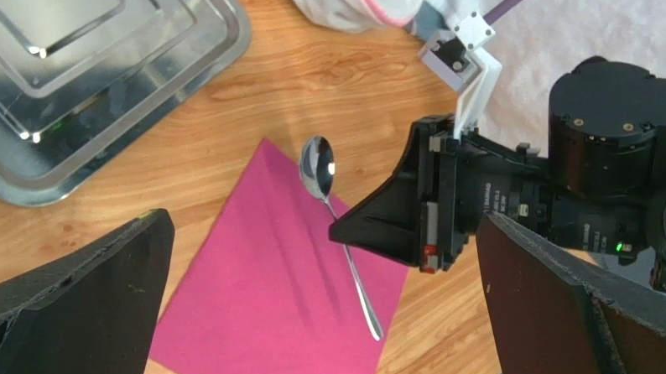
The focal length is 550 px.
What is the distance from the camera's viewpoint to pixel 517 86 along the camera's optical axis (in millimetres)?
610

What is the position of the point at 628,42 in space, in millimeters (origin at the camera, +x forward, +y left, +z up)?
(513, -283, 138)

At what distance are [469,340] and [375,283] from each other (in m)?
0.145

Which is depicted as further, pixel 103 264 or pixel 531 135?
pixel 531 135

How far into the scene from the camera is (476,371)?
59.1 centimetres

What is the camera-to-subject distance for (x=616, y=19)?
0.519m

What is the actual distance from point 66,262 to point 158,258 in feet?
0.116

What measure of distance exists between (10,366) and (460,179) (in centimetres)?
30.0

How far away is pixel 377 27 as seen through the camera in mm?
539

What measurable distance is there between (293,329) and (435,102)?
0.325 metres

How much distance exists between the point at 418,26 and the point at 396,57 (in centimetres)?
5.5

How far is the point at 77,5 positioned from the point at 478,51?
29.5cm

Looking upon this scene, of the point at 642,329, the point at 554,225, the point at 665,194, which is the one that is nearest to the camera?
the point at 642,329

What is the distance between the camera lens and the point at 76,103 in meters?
0.385

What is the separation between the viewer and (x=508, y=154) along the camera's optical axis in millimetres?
347

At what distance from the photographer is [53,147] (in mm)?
370

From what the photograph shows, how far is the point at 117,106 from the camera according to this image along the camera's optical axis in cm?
40.5

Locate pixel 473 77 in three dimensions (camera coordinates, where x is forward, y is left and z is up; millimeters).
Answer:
(338, -88, 69)

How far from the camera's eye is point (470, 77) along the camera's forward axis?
33.9cm

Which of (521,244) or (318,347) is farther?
(318,347)

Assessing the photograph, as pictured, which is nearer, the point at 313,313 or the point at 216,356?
the point at 216,356

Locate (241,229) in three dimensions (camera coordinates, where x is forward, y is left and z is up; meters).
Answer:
(0.449, 0.075, -0.034)

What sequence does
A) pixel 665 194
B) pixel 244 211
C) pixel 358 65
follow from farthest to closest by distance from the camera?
pixel 358 65, pixel 244 211, pixel 665 194
